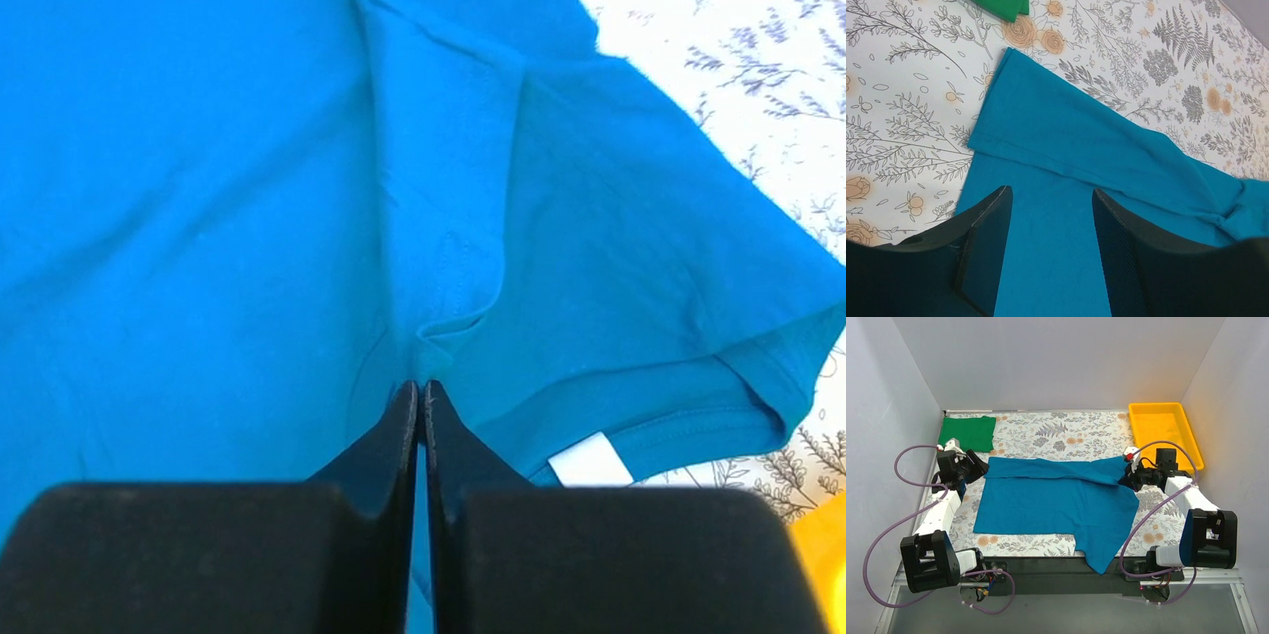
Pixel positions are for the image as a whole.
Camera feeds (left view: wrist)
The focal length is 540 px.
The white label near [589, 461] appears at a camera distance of 22 cm.
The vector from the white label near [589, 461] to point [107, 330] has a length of 22 cm.
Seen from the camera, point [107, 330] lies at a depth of 24 cm.
